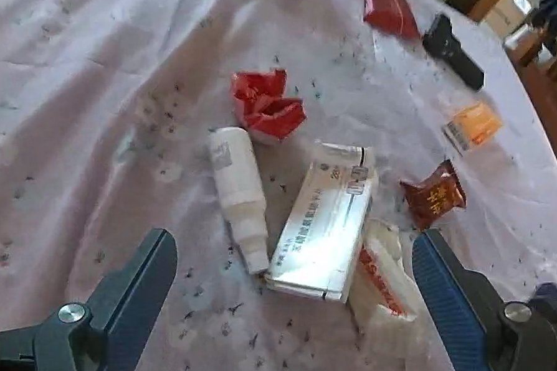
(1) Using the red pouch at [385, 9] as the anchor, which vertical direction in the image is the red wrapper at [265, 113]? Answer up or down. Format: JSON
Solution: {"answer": "down"}
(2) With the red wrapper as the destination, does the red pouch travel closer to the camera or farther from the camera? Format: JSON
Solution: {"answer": "closer"}
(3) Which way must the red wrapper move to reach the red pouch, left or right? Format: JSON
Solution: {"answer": "right"}
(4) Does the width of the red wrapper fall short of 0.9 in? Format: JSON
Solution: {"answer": false}
